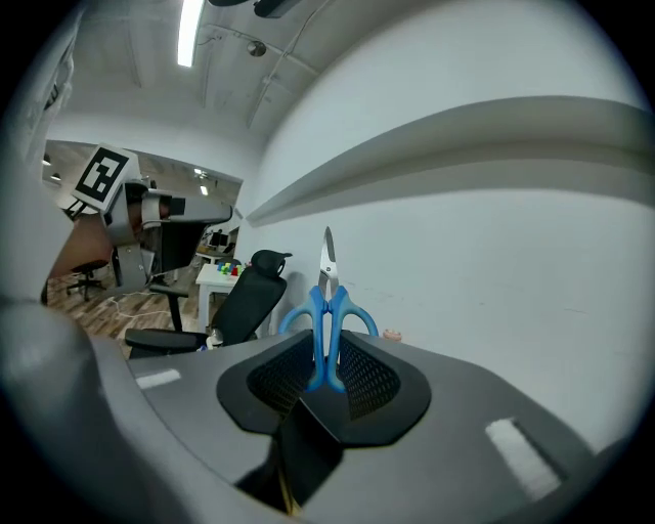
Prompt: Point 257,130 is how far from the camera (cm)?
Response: 199.2 cm.

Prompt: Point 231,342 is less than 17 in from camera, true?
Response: No.

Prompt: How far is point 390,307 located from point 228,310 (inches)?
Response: 31.9 in.

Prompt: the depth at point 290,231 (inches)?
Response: 44.0 in.

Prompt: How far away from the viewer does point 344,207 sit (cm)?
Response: 70.0 cm.

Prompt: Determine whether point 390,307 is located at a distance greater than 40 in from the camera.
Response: No.

